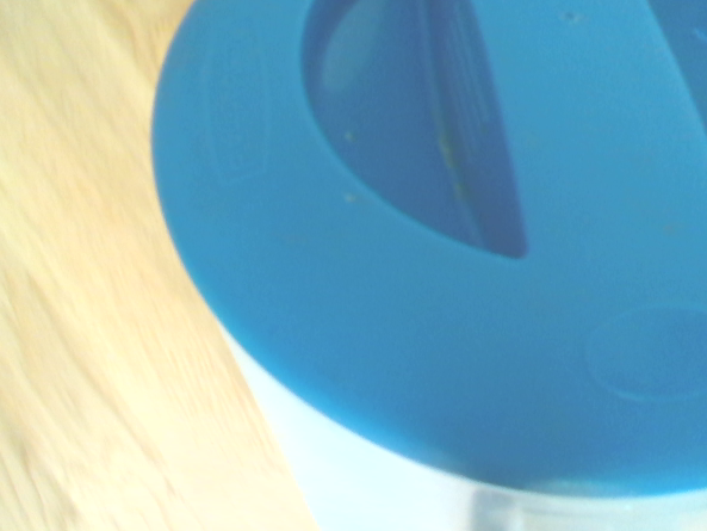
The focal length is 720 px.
[request] What is the distance between the spot at (10, 0) and the spot at (69, 150), measured point to point in m? Round it.
[reply] Somewhere around 0.08 meters.
[request] what is distance between the spot at (88, 319) and the spot at (223, 439)
Answer in m. Round it.
[reply] They're about 0.09 meters apart.
[request] what's the real distance the spot at (29, 411) to the spot at (32, 128)
Answer in m. Round it.
[reply] I'd say 0.14 meters.
[request] How far from the camera would you say the spot at (86, 444) is in m? Round it.
[reply] About 0.37 meters.
[request] I'd like the distance from the camera to the spot at (32, 128). Answer in m. Round it.
[reply] Estimated at 0.36 meters.
[request] Give me the range from the camera to the spot at (69, 150). Answer in m. Round it.
[reply] 0.36 meters or so.
